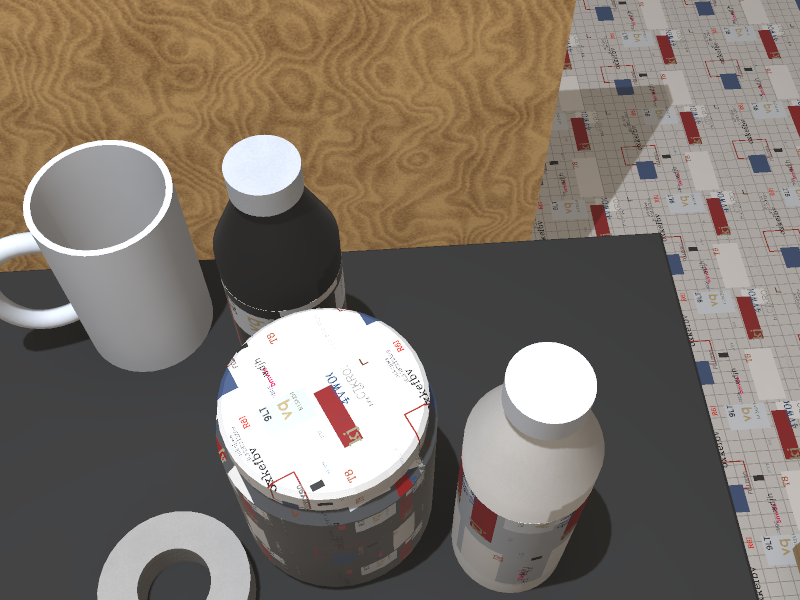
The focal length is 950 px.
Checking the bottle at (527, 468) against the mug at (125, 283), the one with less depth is the bottle.
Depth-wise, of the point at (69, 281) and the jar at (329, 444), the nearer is the jar at (329, 444).
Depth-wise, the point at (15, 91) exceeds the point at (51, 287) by 0.270 metres.
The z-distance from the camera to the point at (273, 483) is 0.342 metres.
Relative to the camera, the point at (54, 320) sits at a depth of 0.473 metres.
